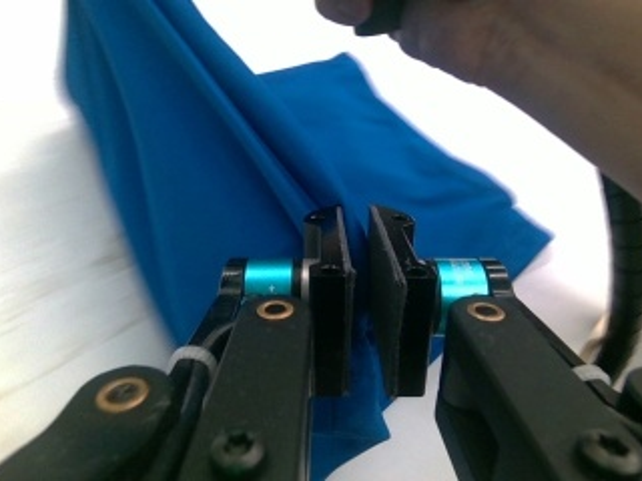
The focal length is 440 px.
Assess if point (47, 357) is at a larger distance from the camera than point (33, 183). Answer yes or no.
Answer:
No
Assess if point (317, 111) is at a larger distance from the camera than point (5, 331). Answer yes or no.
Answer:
Yes
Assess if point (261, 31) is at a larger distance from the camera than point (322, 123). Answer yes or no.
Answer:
Yes
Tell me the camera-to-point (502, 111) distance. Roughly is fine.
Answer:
About 0.41 meters
